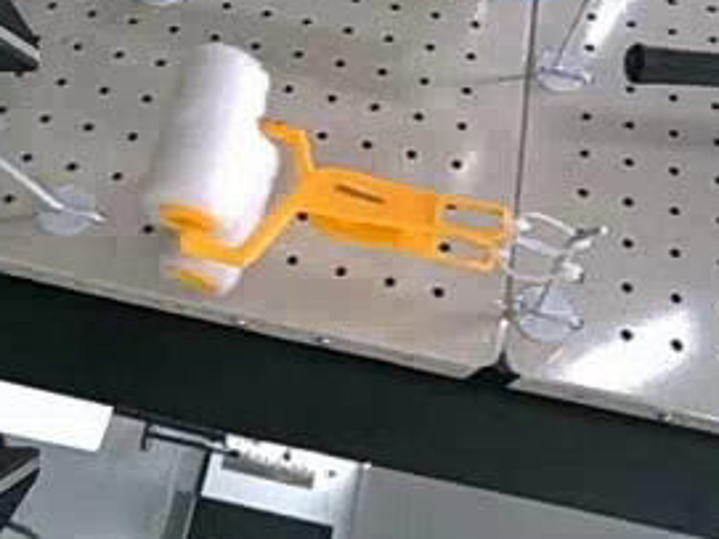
For the spot at pixel (370,181) and the spot at pixel (441,91), which is farther from the camera?
Answer:
The farther one is the spot at pixel (441,91).
Work out how far the spot at pixel (478,62) is from the camera's viewpoint.
Answer:
I'd say 40.6 cm.
Quick sanity check: the spot at pixel (606,96) more than 90 cm out from the camera?
Answer:
No
Please report the distance between the lens and the spot at pixel (290,152).
Answer:
Maybe 35.1 cm.
the depth at the spot at pixel (561,43)?
Answer:
It's roughly 42.0 cm from the lens.
